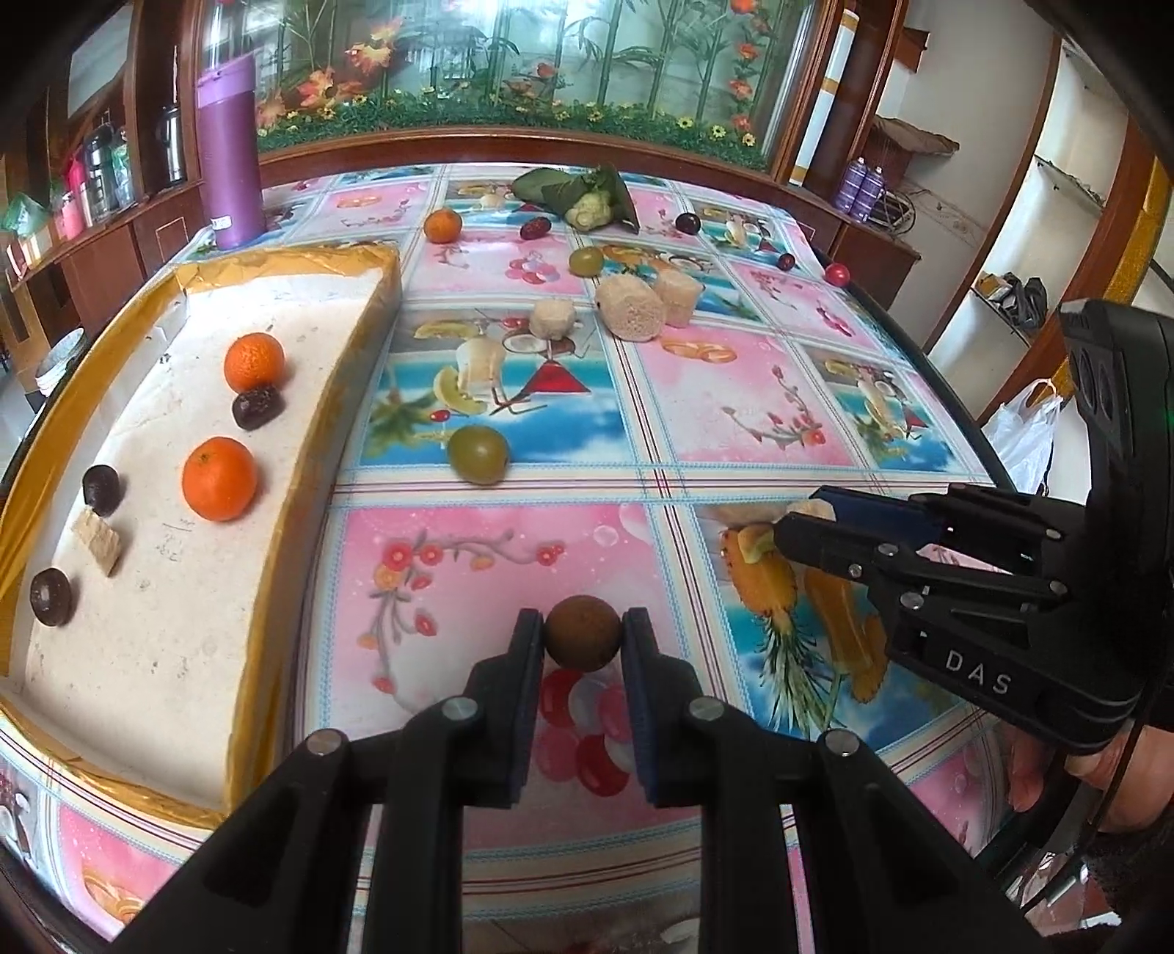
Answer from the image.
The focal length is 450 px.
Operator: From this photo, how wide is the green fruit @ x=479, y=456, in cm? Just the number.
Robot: 2.5
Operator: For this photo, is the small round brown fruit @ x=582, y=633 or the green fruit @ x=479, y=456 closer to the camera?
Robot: small round brown fruit
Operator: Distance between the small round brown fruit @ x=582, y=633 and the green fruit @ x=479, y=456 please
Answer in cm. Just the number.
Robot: 8.6
